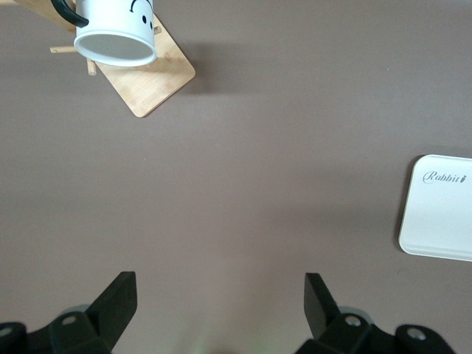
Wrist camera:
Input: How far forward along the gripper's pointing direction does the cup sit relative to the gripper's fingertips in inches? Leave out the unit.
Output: 5.7
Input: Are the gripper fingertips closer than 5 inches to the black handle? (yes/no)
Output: no
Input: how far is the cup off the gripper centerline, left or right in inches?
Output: 4.6 to the left
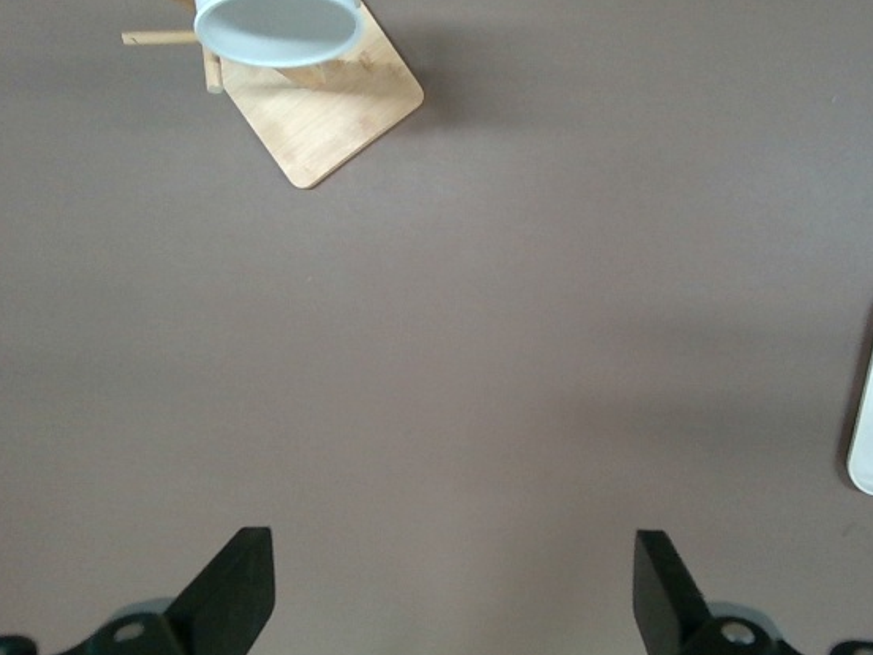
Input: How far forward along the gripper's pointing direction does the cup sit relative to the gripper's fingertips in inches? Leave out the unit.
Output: 6.9
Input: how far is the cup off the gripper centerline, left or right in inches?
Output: 4.1 to the left
